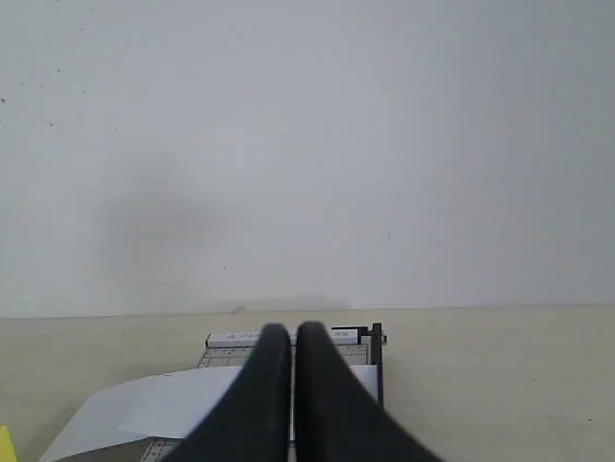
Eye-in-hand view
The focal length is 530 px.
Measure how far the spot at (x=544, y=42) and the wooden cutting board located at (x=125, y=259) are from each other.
I can't spot any wooden cutting board.
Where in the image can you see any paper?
(x=146, y=409)
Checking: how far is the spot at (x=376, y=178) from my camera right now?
approximately 25.3 in
